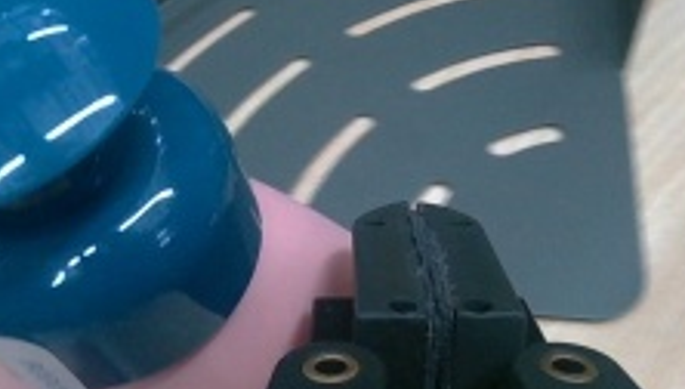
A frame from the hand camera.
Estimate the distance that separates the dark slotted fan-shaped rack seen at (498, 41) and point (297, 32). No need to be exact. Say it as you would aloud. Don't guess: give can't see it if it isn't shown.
eight centimetres
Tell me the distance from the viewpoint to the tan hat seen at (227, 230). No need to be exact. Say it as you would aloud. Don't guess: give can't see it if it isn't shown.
can't see it
